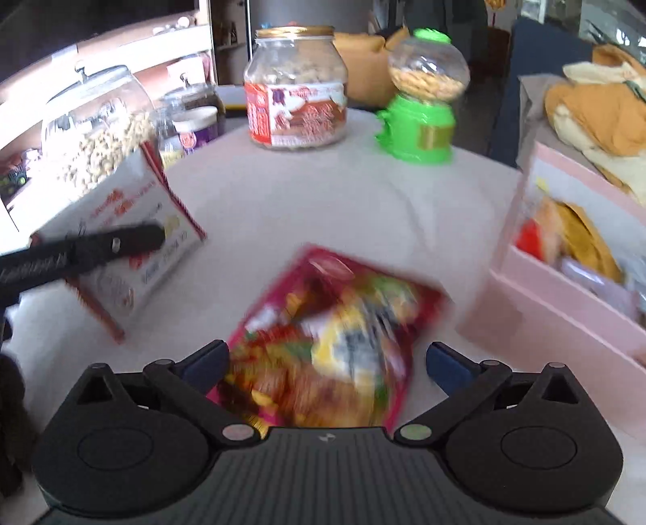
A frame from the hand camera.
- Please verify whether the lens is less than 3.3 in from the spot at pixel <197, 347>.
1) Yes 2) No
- 2) No
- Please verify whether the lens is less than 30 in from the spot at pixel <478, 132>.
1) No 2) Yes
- 1) No
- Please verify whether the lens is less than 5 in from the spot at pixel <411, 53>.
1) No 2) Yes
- 1) No
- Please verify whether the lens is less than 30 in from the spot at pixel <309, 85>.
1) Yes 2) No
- 1) Yes
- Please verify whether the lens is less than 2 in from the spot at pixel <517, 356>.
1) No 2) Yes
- 1) No
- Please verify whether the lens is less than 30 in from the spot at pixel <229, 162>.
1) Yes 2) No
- 1) Yes
